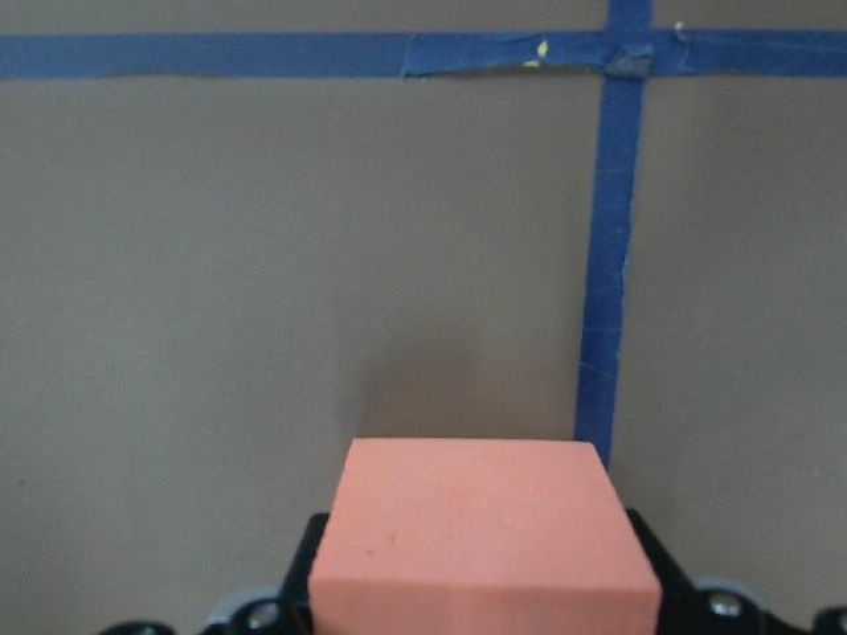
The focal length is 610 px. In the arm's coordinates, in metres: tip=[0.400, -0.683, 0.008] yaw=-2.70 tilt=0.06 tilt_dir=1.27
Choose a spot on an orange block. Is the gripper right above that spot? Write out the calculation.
Orange block: pixel (457, 536)
Where the gripper would land: (471, 532)
Gap right in the picture: about -0.003 m
Gap up in the picture: about 0.026 m
Picture right, in the arm's axes = (cos(yaw), sin(yaw)) = (cos(-2.70), sin(-2.70)) = (-0.904, -0.427)
Picture up, in the arm's axes = (-sin(yaw), cos(yaw)) = (0.427, -0.904)
Move = gap right * picture right + gap up * picture up = -0.003 * (-0.904, -0.427) + 0.026 * (0.427, -0.904) = (0.014, -0.022) m
Goal = tip + move = (0.400, -0.683) + (0.014, -0.022) = (0.414, -0.705) m
Length of the move = sqrt(0.014^2 + (-0.022)^2) = 0.026 m
Lined up (within 0.02 m)? 0.026 >= 0.02, so no
